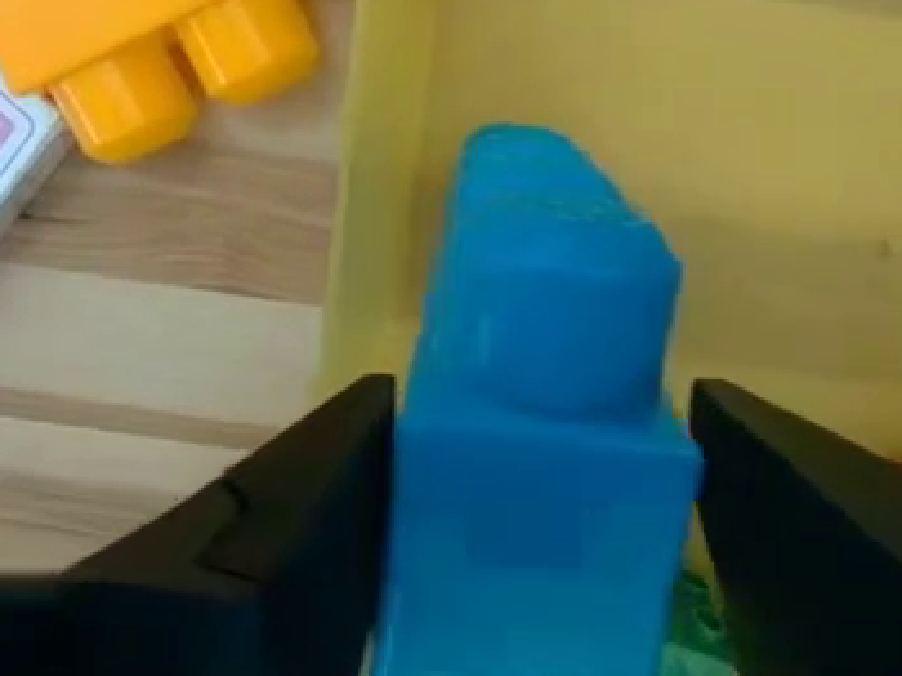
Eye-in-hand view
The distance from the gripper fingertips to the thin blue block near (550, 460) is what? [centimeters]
Looks like 2.5 cm.
